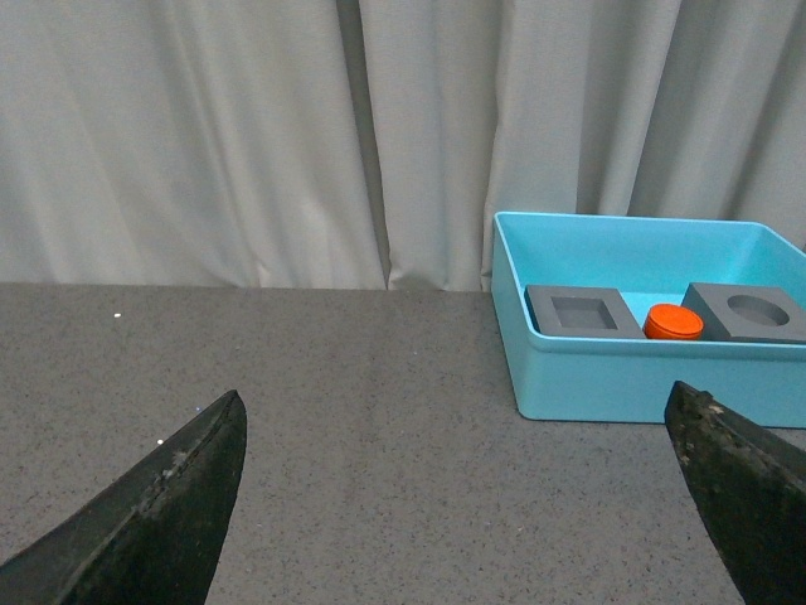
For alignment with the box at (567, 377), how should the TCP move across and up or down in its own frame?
right by 12.7 cm, down by 19.0 cm
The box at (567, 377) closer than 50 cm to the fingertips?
yes
